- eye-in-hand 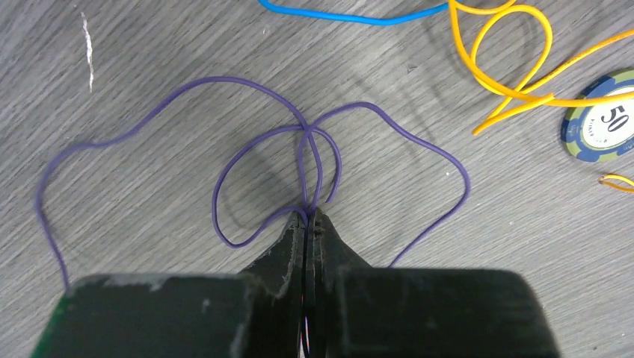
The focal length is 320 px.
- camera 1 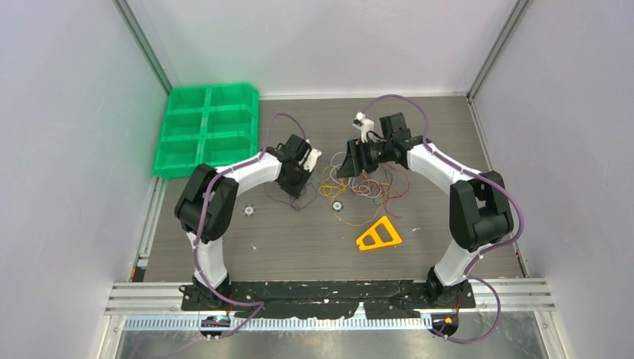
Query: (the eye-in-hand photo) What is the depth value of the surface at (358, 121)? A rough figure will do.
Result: 13 centimeters.
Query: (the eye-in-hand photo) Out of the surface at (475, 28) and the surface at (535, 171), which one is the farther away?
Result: The surface at (535, 171).
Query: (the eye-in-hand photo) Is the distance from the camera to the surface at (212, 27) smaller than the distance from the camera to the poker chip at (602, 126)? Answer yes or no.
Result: Yes.
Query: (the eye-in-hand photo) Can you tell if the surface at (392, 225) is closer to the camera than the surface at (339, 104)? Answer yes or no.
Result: No.
